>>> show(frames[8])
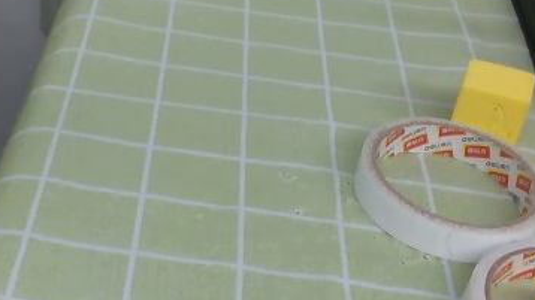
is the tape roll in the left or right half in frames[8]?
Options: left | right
right

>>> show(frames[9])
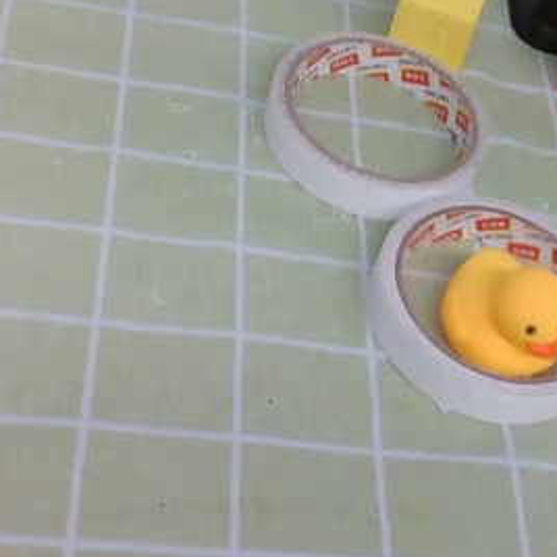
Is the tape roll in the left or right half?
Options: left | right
right

